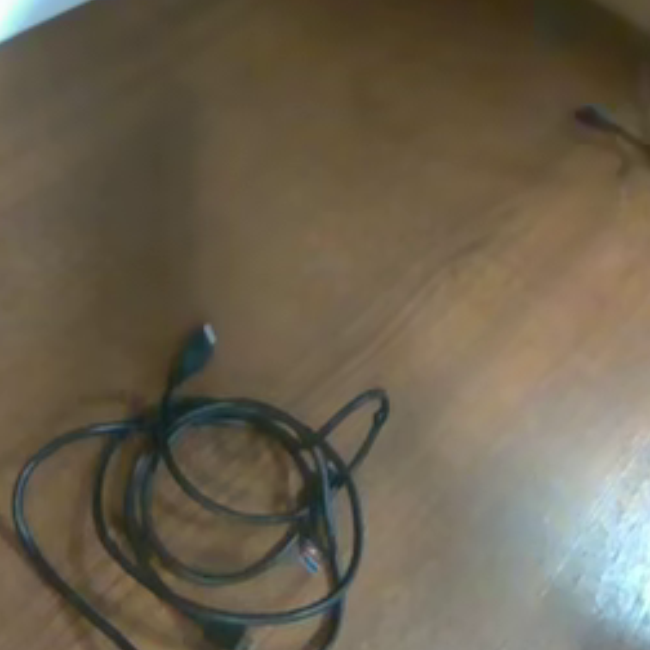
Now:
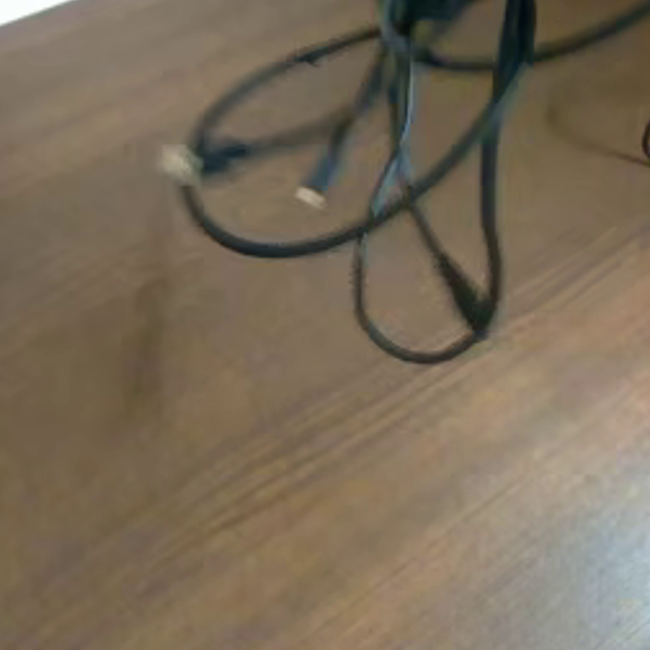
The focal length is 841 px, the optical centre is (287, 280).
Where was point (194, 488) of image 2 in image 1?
[47, 600]
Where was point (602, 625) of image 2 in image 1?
[470, 646]
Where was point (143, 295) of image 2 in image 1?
out of view
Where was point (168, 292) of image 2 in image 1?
out of view
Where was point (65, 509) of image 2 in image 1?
out of view
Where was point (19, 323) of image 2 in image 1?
out of view
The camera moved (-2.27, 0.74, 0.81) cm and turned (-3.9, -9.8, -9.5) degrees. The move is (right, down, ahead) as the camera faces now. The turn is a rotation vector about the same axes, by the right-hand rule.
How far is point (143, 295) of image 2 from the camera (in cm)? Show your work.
Match in image 1: out of view, so can't triangulate
Estimated depth ≈ 54.4 cm
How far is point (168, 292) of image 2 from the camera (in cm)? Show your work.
Match in image 1: out of view, so can't triangulate
Estimated depth ≈ 54.7 cm
